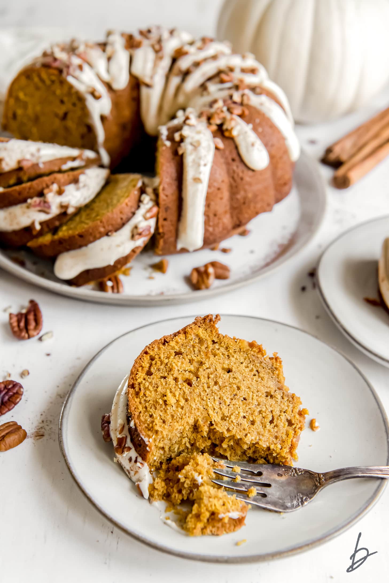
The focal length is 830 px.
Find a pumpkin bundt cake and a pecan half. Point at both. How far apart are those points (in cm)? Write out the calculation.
Pumpkin bundt cake: at (202, 419), depth ≈ 44.3 cm
Pecan half: at (27, 322), depth ≈ 53.3 cm
Offset across the image ≈ 12.2 cm
Depth offset = 53.3 - 44.3 = 9.0 cm
Total distance = sqrt(offset across the image^2 + depth offset^2) = sqrt(12.2^2 + 9.0^2) = 15.2 cm
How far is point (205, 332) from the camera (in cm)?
48.2
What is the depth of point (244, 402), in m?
0.46
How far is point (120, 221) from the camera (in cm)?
54.3
